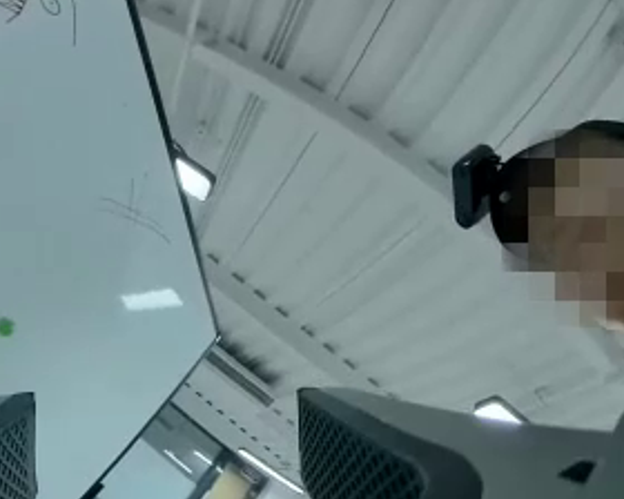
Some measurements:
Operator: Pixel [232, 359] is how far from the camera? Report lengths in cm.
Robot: Around 374.5cm.
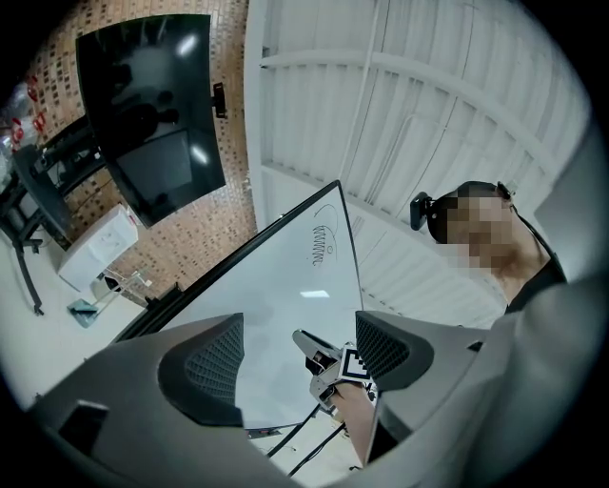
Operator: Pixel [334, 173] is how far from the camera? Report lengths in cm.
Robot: Around 172.5cm.
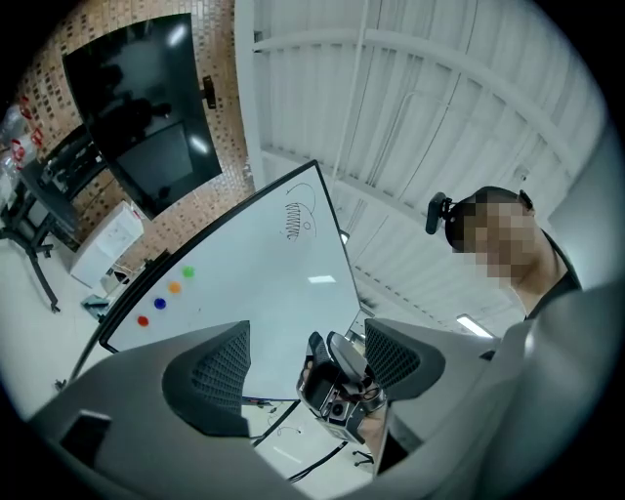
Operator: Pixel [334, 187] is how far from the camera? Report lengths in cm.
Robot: Around 199.8cm.
